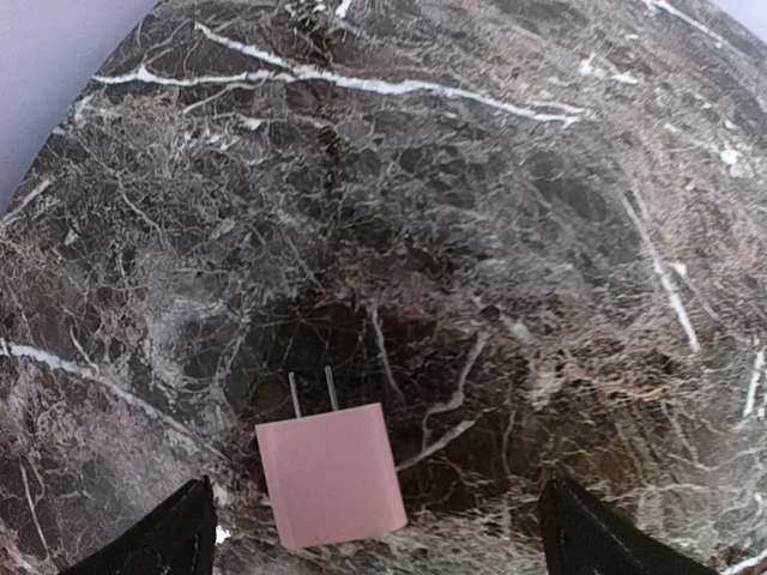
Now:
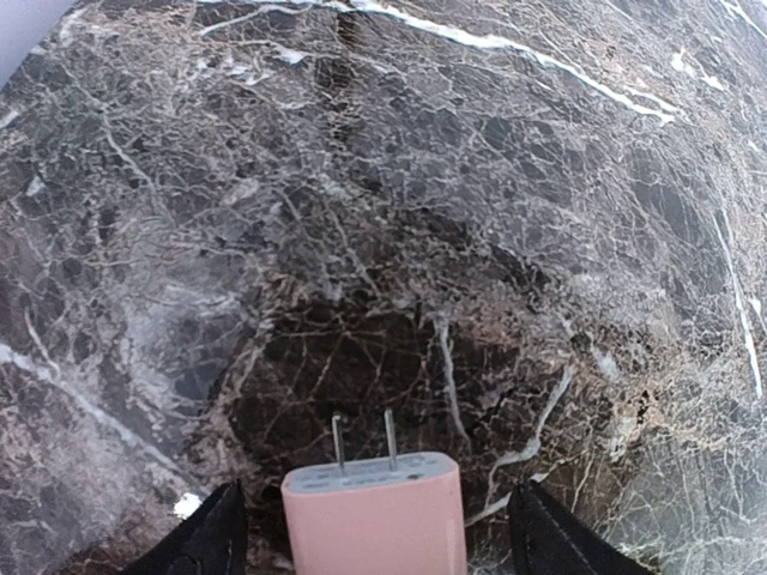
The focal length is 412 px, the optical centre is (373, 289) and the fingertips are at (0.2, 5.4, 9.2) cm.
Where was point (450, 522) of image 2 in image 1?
[377, 445]
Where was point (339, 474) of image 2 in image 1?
[297, 417]
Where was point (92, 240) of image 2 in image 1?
[119, 272]
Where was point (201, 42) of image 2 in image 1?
[185, 119]
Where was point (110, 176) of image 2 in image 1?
[128, 225]
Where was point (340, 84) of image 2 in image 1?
[288, 141]
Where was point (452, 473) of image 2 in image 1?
[374, 406]
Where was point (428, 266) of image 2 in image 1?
[359, 267]
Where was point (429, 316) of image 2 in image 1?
[362, 303]
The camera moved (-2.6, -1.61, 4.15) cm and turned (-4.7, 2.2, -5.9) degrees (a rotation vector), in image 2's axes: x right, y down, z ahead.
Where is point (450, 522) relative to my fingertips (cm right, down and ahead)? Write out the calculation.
Same point in image 1: (377, 445)
Lens distortion: too large to triangulate
Estimated depth ≈ 8.2 cm
Right of the camera ≈ 1.7 cm
Down from the camera ≈ 5.3 cm
Offset = (right, down, depth) - fingertips = (1.7, 5.3, 8.2) - (0.2, 5.4, 9.2) = (1.5, -0.1, -1.0) cm
Is that point where the fingertips would close? yes
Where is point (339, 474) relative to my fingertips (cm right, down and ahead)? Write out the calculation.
Same point in image 1: (297, 417)
Lens distortion: small
With the camera's turn undone = (297, 417) rotated by (4.7, -2.2, 5.9) degrees = (271, 373)
Parallax in y = 373 - 474 = -101 px
Pixels from centre = 373 - 289 = 84 px
Depth = (focal length · move down - pixels from centre · move ahead) / parallax = (412 · (-1.61) - 84 · 4.15) / (-101) = (-663.32 - 348.6) / (-101) = -1011.92 / (-101) = 10.0 cm
Right of the camera ≈ -0.9 cm
Down from the camera ≈ 4.9 cm
Offset = (right, down, depth) - fingertips = (-0.9, 4.9, 10.0) - (0.2, 5.4, 9.2) = (-1.1, -0.5, 0.8) cm
Is that point where the fingertips would close? maybe
